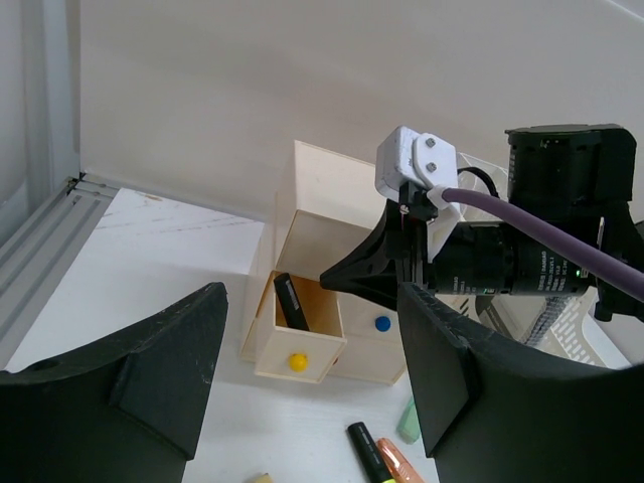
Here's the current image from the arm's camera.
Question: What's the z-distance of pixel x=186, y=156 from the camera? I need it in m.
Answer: Approximately 0.711 meters.

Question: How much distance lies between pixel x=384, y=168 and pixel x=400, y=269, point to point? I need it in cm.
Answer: Approximately 7.4 centimeters.

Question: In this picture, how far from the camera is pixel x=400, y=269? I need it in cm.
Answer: Approximately 27.3 centimeters.

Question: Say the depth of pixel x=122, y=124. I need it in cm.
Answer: Approximately 66.8 centimeters.

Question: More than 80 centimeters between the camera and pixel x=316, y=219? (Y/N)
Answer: N.

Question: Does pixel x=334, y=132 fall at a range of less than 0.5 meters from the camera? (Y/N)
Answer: N.

